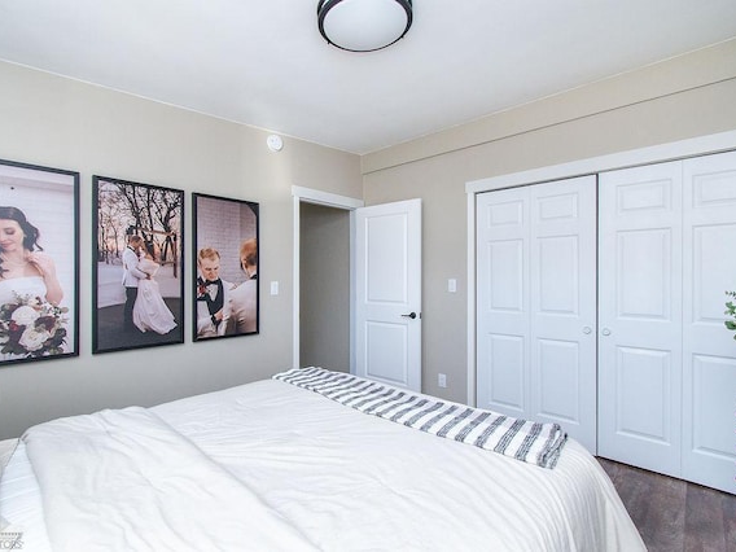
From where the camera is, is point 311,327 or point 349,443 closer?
point 349,443

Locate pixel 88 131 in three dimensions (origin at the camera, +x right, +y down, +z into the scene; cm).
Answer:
(-180, -93, 247)

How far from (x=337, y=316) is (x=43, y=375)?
2641 millimetres

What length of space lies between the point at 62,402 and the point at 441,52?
3.09 meters

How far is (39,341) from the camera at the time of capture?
226 cm

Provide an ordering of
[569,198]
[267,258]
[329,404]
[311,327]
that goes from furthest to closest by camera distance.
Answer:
[311,327]
[267,258]
[569,198]
[329,404]

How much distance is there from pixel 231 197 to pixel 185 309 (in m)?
0.95

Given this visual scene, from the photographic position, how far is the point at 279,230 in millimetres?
3432

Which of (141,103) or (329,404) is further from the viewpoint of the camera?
(141,103)

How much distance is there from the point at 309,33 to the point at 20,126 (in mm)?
1791

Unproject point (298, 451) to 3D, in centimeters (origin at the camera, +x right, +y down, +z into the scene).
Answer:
(-25, 63, 139)

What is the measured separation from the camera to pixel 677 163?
96.1 inches

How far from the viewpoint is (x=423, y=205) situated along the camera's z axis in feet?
12.1

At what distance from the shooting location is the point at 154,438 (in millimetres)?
1381

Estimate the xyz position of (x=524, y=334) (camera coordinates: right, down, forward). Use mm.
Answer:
(1221, 462, 3073)

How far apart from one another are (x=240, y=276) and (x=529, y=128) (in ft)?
8.30

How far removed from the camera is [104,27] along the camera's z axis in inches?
77.6

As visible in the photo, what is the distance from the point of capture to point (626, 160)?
8.47 feet

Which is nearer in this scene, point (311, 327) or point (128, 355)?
point (128, 355)

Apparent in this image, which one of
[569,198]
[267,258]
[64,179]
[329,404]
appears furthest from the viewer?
[267,258]

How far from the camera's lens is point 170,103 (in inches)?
110

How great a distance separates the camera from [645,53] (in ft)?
7.64

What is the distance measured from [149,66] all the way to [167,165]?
67 centimetres
